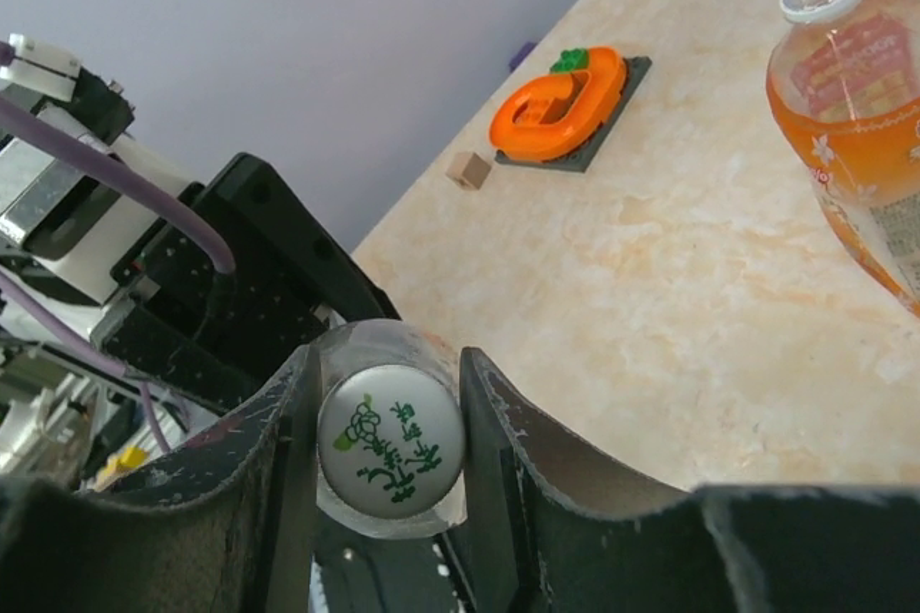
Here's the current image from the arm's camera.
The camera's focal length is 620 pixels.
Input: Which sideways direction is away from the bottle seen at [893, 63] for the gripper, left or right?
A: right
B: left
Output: B: left
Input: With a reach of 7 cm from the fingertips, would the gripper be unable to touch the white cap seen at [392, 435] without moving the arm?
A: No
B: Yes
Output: A: No
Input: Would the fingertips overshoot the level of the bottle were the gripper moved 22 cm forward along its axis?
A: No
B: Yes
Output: B: Yes
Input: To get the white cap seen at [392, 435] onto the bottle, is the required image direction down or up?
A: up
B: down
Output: A: up
